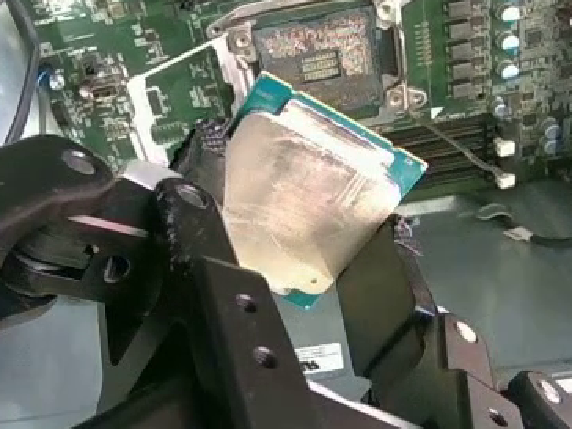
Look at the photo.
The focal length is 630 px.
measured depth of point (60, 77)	12.5 inches.
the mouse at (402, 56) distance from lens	No mouse in view.
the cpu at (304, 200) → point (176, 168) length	1.2 inches.
